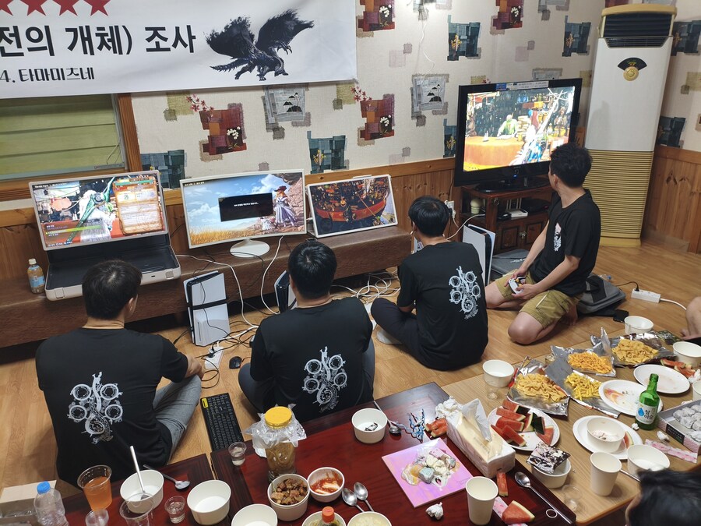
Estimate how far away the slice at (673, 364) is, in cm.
223.2
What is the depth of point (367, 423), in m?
1.834
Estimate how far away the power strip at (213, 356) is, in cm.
294.0
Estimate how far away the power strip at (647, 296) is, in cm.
346.8
